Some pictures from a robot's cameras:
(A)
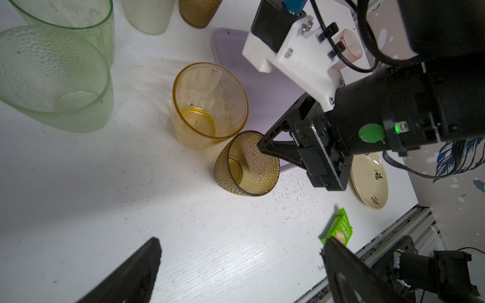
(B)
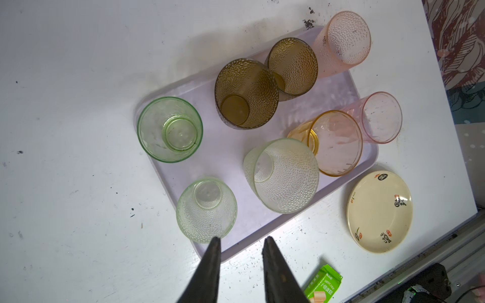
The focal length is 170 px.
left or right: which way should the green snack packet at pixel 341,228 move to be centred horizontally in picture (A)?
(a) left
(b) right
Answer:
a
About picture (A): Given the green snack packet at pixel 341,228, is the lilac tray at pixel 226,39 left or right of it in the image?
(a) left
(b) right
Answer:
a
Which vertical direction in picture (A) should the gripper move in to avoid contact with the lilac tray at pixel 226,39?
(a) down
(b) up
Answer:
a
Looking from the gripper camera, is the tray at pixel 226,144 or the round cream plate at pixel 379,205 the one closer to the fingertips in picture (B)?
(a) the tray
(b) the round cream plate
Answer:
a
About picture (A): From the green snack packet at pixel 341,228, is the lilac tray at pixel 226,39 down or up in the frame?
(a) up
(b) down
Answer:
a
